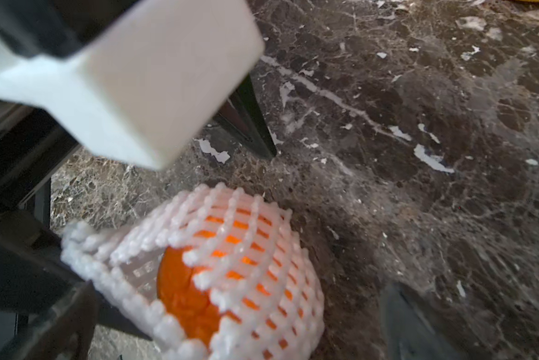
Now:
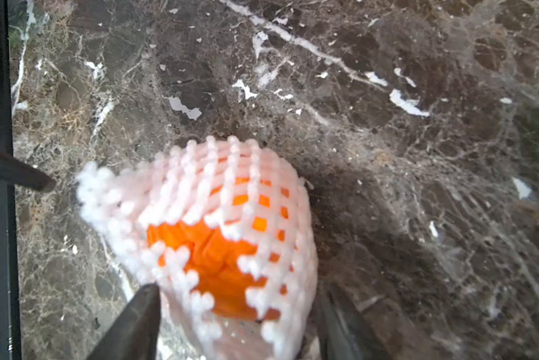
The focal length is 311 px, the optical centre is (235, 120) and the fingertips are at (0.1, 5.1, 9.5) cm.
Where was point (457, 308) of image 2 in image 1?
out of view
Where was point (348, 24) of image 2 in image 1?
[372, 79]
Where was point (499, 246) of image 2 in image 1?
[530, 312]
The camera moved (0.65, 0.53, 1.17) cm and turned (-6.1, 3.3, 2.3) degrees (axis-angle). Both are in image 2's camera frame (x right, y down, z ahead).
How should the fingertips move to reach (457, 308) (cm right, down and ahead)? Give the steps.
Same point in image 1: out of view, so can't triangulate
Depth ≈ 12.4 cm
Right of the camera ≈ 8.9 cm
Down from the camera ≈ 7.0 cm
Offset = (right, down, depth) - fingertips = (8.9, 7.0, 12.4) - (0.1, 5.1, 9.5) = (8.8, 1.9, 2.9) cm
If I closed now, would that point be between the fingertips? no
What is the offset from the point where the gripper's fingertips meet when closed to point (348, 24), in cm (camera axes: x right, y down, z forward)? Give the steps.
Same point in image 1: (372, 79)
Lens distortion: small, but non-square pixels can throw off triangulation
Depth ≈ 20.0 cm
Right of the camera ≈ 7.3 cm
Down from the camera ≈ -5.7 cm
Offset = (right, down, depth) - fingertips = (7.3, -5.7, 20.0) - (0.1, 5.1, 9.5) = (7.2, -10.8, 10.5) cm
If I closed now, would that point be between the fingertips? no
